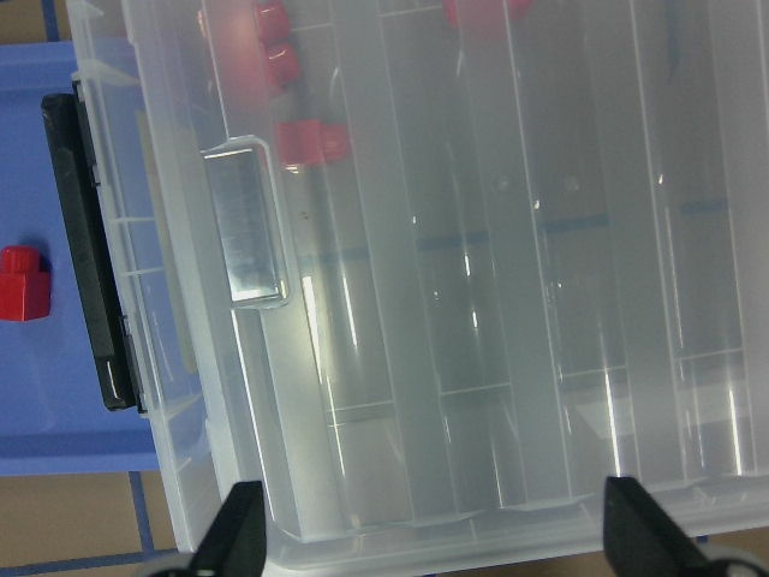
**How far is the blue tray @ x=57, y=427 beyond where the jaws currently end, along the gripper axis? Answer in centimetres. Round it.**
30

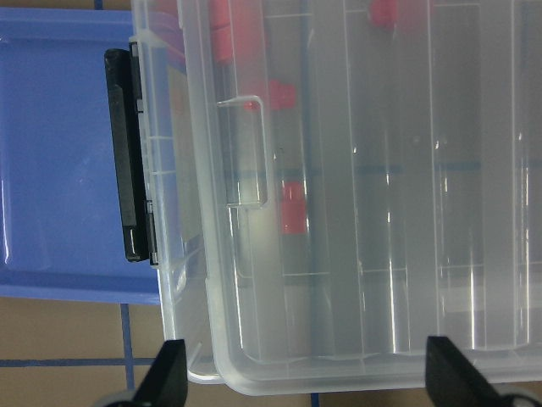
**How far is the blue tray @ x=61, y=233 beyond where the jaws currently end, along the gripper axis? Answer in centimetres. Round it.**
32

